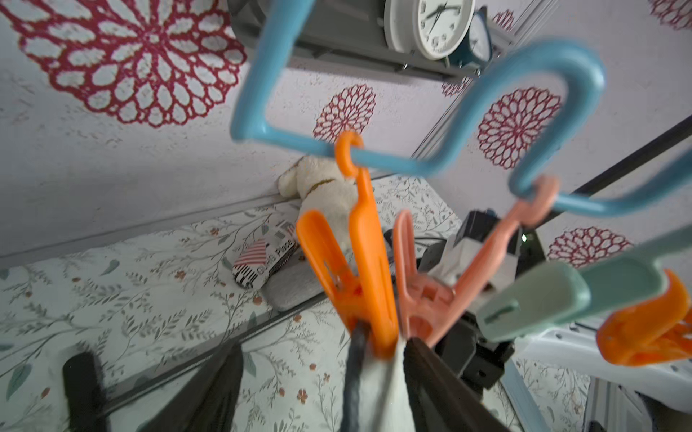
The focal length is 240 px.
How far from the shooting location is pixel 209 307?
37.3 cm

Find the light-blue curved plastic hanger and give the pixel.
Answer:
(262, 74)

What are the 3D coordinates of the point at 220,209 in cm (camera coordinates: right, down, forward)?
(-22.2, -0.8, 49.6)

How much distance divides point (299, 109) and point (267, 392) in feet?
1.451

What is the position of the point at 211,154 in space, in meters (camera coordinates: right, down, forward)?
(-0.205, -0.096, 0.420)

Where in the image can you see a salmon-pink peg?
(423,298)

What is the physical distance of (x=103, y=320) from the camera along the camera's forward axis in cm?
32.0

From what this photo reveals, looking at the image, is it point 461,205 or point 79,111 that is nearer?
point 79,111

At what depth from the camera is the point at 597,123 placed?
60.1cm

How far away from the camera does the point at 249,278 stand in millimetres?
395

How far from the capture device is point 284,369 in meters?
0.359

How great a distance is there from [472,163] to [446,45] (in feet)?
1.964

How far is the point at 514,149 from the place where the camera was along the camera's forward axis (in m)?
0.738

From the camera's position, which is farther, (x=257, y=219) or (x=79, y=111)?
(x=257, y=219)

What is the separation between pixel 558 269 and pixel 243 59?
1.278ft

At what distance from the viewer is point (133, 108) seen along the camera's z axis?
30.1 cm

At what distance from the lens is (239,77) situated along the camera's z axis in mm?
350

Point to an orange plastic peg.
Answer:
[370,261]

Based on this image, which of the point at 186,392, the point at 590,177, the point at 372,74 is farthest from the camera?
the point at 590,177

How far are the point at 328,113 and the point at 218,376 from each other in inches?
20.10
